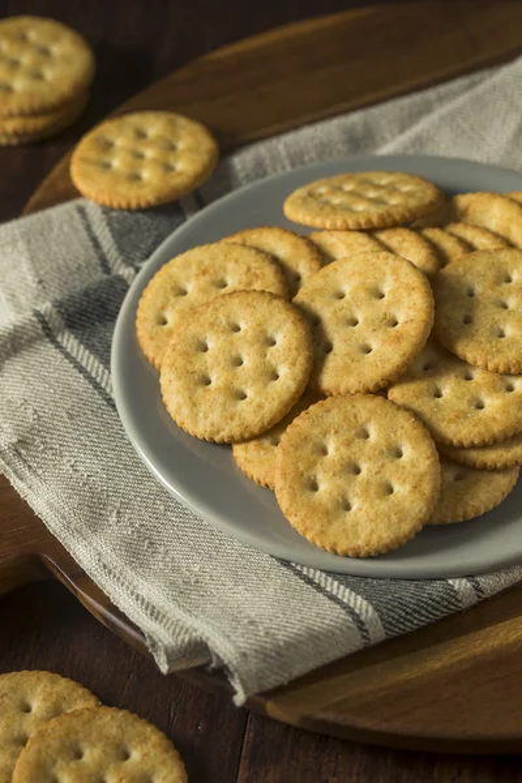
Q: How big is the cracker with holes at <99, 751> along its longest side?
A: 0.04 m.
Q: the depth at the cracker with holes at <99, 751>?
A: 0.48 m.
